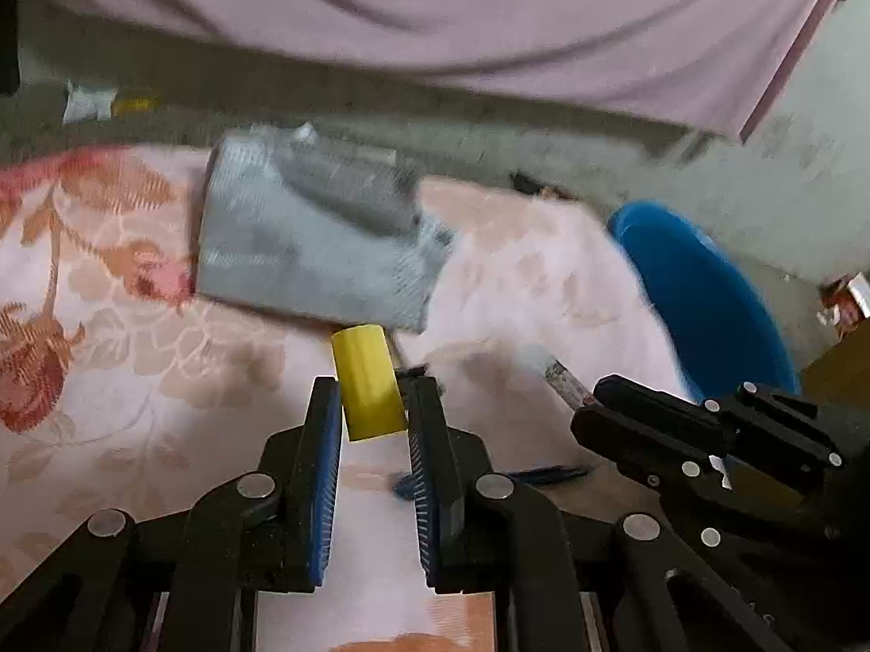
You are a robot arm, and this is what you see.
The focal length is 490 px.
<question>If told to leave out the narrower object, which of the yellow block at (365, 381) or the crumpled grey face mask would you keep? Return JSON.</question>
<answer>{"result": "the crumpled grey face mask"}</answer>
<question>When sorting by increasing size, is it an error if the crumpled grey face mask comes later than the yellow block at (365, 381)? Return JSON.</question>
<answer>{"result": "no"}</answer>
